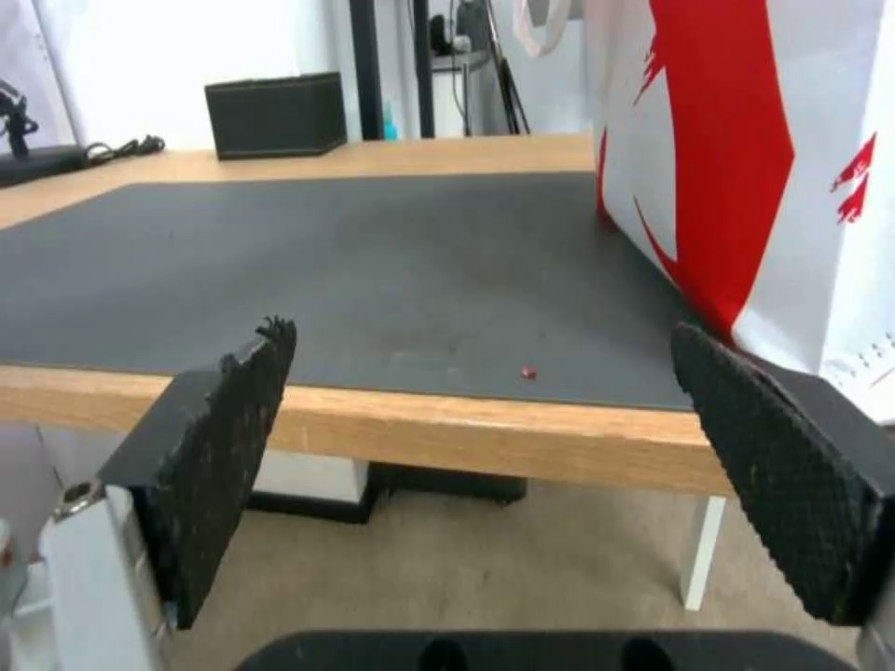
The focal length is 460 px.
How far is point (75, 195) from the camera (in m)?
0.673
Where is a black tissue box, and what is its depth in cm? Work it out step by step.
Location: (290, 115)
Edges: (212, 124), (343, 112)
Span in the image = √((343 − 212)² + (124 − 112)²) = 132 px
Real span ≈ 22.8 cm
Depth = focal length × real span / span in the image = 460 × 22.8 / 132 = 79.5 cm
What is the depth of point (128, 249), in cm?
47.0
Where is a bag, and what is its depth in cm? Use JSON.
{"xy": [744, 113], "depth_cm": 19.6}
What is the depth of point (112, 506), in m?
0.069
